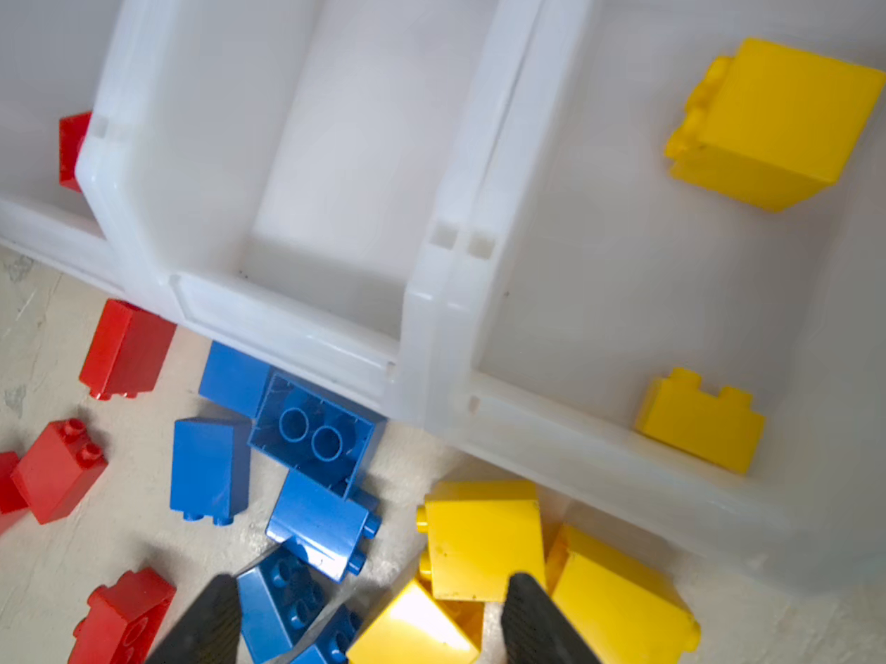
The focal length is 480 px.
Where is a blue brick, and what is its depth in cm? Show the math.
Pixel: (208, 488)
Endpoints: (173, 469), (248, 473)
Size in pixels = √((248 − 173)² + (473 − 469)²) = 75 px
True size ≈ 3.5 cm
Distance from the camera = focal length × true size / size in pixels = 480 × 3.5 / 75 = 22.4 cm
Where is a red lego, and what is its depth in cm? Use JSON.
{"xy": [115, 634], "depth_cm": 20.7}
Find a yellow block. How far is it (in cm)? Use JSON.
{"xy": [762, 142], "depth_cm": 14.3}
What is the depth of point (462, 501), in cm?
17.1
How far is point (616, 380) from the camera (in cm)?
17.9
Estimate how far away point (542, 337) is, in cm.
18.7
